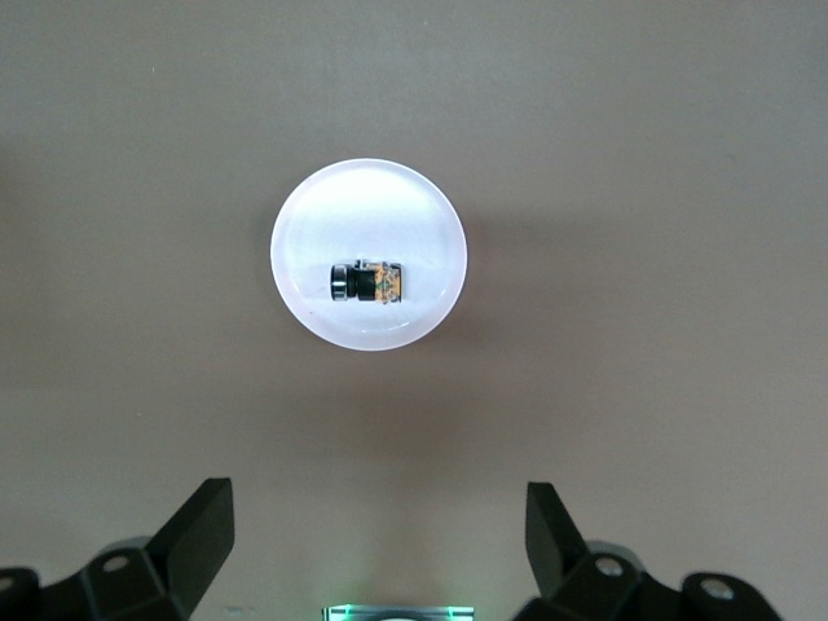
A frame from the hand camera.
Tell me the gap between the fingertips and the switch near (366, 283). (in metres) Close to 0.320m.
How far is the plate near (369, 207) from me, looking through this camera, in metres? The camera is 0.473m from the plate near (369, 207).
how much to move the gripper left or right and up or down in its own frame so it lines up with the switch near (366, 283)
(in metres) To line the gripper up with the switch near (366, 283) in its own frame, it should move 0.034m to the left and 0.051m up.
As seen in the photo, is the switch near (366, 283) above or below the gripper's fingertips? The switch near (366, 283) appears above the gripper's fingertips in the photo.
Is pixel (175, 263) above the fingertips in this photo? Yes.
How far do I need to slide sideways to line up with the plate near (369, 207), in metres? Roughly 0.031m to the left for the plate near (369, 207).
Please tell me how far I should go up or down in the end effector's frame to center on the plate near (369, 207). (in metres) Around 0.122m up, I think.
